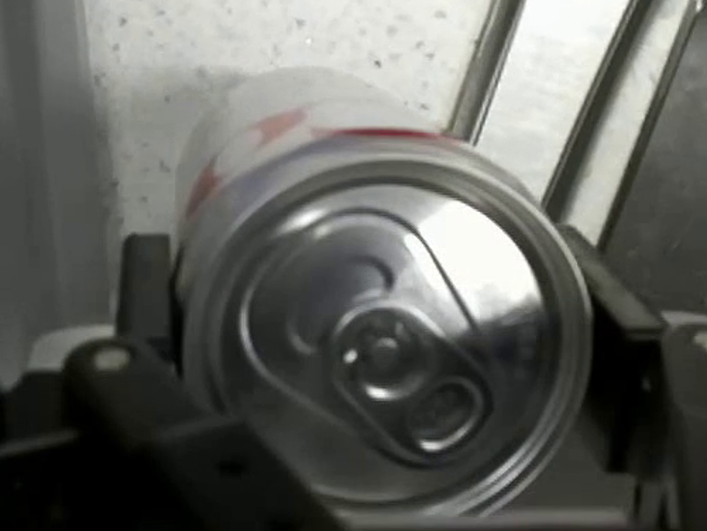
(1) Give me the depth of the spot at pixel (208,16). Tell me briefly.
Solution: 9.6 inches or so.
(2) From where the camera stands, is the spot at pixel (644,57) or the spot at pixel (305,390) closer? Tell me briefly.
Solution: Closer: the spot at pixel (305,390)
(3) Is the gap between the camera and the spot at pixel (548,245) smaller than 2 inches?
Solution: no
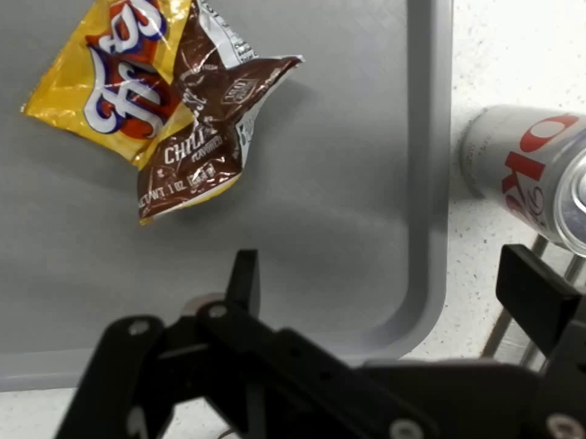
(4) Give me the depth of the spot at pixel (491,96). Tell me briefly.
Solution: 10.2 inches or so.
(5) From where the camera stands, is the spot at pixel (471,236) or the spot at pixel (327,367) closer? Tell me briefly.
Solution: Closer: the spot at pixel (327,367)
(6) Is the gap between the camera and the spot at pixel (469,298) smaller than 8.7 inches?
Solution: no
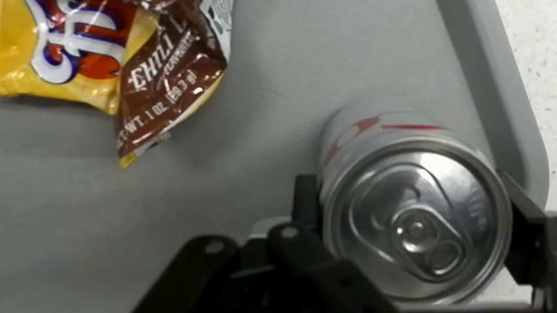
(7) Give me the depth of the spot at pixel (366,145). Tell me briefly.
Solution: 5.9 inches or so.
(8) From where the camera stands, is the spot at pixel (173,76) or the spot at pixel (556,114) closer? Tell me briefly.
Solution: Closer: the spot at pixel (173,76)
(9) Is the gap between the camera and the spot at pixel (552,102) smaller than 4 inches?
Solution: no
